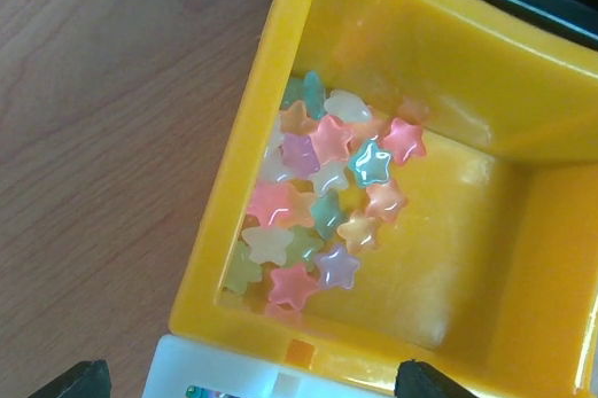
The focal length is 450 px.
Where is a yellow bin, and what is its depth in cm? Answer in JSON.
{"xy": [483, 288], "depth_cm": 21.9}
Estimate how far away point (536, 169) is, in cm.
21.8
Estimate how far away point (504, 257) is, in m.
0.221
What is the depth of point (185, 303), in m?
0.117
